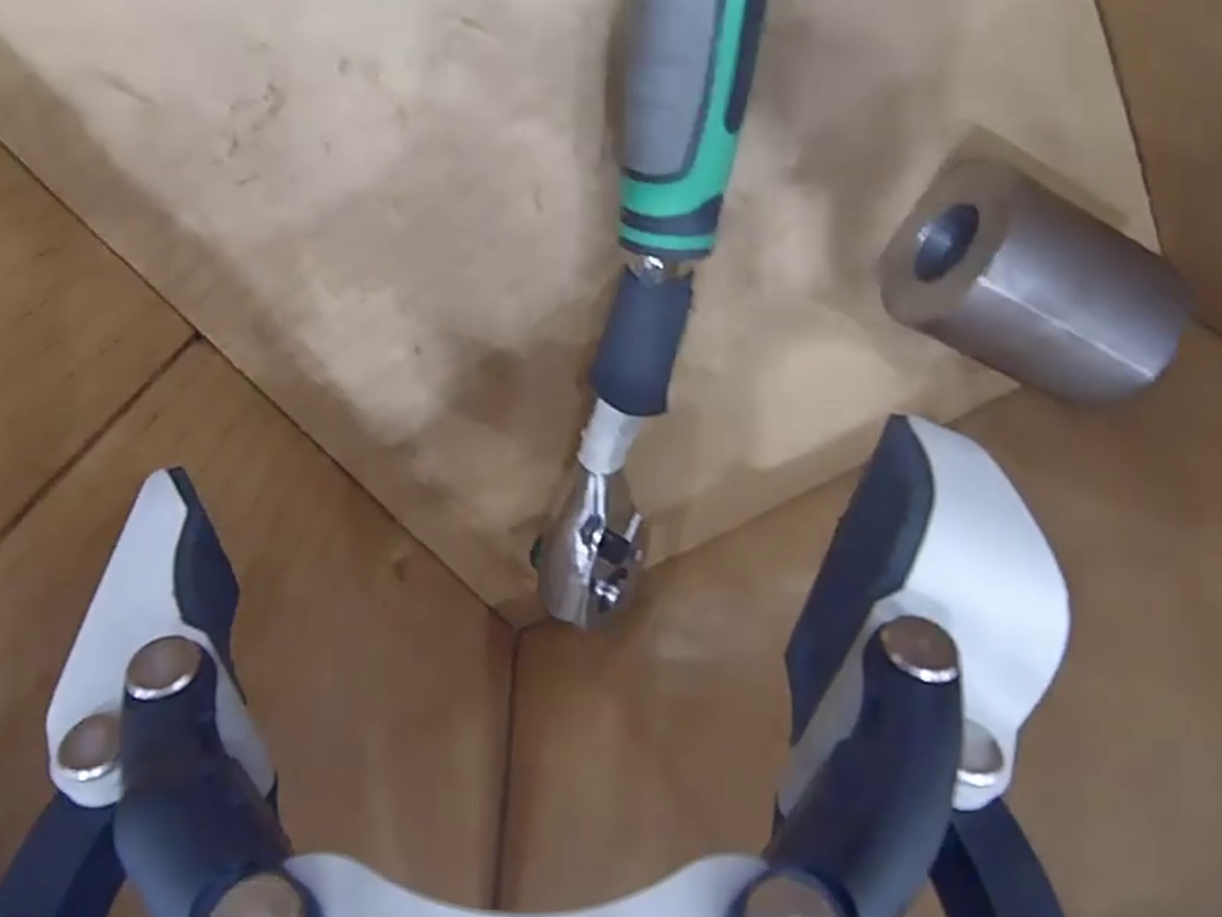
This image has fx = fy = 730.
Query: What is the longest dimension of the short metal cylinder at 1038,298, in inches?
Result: 2.5 inches
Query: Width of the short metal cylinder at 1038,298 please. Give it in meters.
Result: 0.038 meters
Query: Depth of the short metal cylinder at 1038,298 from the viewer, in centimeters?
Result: 14.8 centimeters
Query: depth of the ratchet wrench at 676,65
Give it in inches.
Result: 5.4 inches
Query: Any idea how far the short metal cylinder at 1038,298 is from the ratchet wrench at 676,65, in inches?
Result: 3.6 inches
